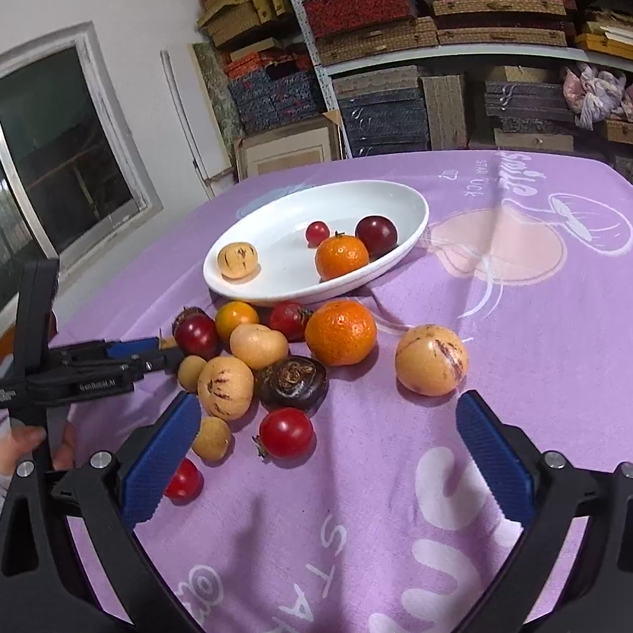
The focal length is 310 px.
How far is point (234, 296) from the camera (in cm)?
26.5
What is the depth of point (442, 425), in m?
0.163
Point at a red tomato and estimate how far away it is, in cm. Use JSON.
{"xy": [285, 432], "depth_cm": 16.3}
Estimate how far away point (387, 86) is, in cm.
109.3
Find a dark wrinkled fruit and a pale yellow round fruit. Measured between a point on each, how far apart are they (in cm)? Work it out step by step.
Dark wrinkled fruit: at (294, 381), depth ≈ 19.6 cm
Pale yellow round fruit: at (429, 356), depth ≈ 16.8 cm
Offset in the image plane ≈ 8.1 cm
Depth offset = 19.6 - 16.8 = 2.8 cm
Distance = √(offset in the image plane² + depth offset²) = √(8.1² + 2.8²) = 8.6 cm
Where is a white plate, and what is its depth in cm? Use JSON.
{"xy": [274, 228], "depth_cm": 41.8}
